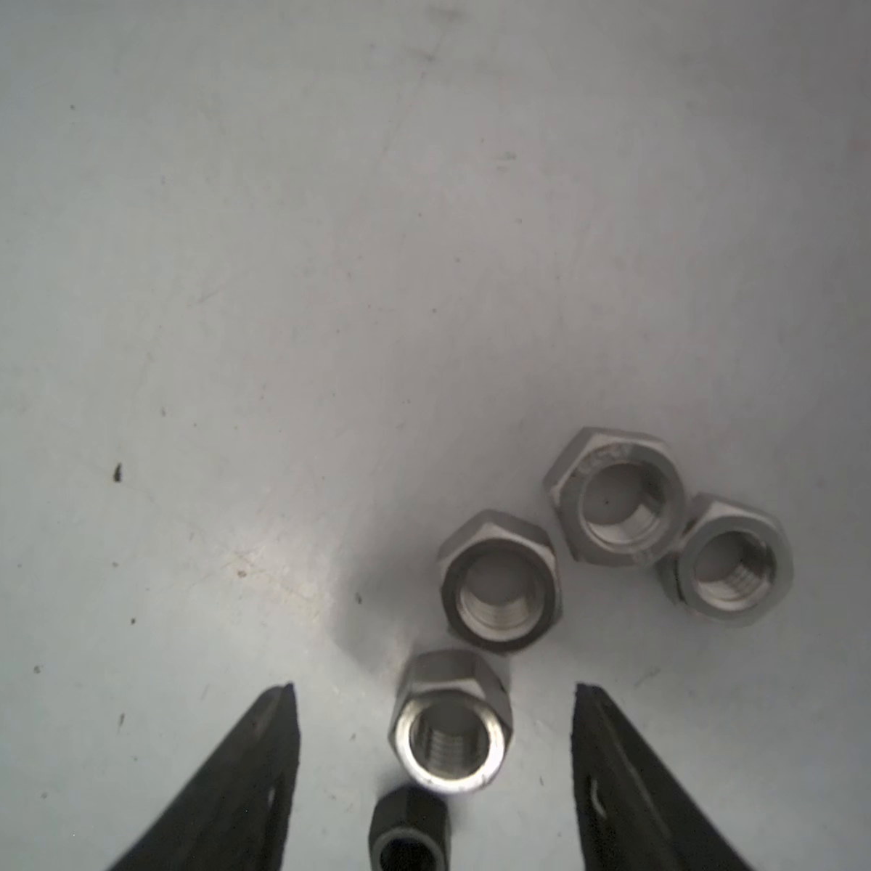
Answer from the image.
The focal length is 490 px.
If the small silver nut at (619, 530) were picked up and set down at the black nut at (411, 811), which way would it have moved across the image: left or right?
a: right
b: left

b

Relative to where the small silver nut at (619, 530) is in the frame, is the black nut at (411, 811) up or down?
a: up
b: down

b

